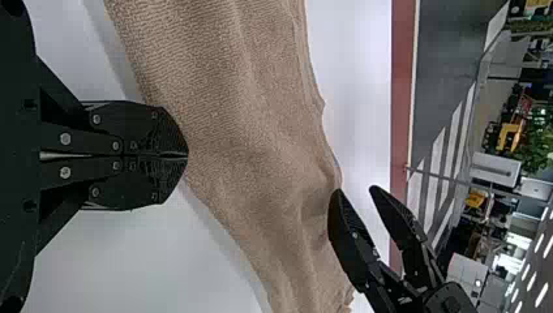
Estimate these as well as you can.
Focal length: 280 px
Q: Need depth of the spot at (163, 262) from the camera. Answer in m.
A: 0.218 meters
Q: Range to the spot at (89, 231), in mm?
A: 175 millimeters
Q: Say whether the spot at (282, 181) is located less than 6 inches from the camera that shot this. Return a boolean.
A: False
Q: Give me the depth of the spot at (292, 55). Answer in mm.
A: 257 millimeters
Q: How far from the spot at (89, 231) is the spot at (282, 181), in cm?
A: 15.6 centimeters
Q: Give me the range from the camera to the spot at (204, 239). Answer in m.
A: 0.241 meters
